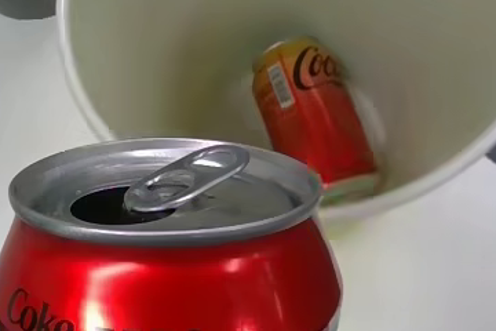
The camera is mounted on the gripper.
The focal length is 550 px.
Guess how far the can at <305, 99> is from the lens. Give it in cm. Round it.
38
How long is the can at <305, 99> from one end to the other, in cm? Round it.
12
Set the gripper width for the can at <305, 99>: how wide is it, in cm? Round it.
6
